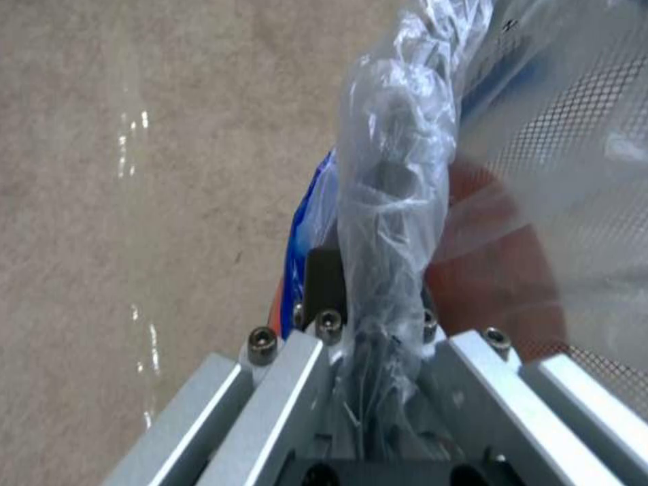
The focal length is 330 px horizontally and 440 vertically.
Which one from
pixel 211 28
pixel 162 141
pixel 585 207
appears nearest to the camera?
pixel 585 207

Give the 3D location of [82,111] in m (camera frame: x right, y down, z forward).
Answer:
(-0.309, -0.126, 0.421)

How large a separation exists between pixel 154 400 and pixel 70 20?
1.328ft

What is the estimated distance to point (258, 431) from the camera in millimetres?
65

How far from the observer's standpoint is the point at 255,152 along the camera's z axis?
18.97 inches

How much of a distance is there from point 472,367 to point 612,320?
0.158 meters

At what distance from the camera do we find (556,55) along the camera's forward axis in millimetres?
151

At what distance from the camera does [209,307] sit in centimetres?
40.2

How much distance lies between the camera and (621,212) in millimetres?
164

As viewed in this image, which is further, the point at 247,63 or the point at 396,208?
the point at 247,63

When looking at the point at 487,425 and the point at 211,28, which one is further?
the point at 211,28

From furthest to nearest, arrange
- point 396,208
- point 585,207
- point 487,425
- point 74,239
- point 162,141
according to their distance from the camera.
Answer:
point 162,141
point 74,239
point 585,207
point 396,208
point 487,425

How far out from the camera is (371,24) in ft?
2.109

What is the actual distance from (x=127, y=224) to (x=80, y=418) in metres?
0.164

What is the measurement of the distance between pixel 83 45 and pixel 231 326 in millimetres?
353

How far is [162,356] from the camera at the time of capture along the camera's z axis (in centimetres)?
37.1

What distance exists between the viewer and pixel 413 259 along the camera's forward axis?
9.8cm

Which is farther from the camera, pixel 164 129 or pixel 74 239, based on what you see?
pixel 164 129

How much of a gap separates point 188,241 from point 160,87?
0.180 metres

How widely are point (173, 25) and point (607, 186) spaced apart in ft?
1.802

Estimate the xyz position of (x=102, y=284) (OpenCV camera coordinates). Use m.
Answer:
(-0.251, 0.035, 0.373)

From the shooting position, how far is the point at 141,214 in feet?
1.338

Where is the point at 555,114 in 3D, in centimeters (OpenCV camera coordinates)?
(11.6, -4.8, 16.5)
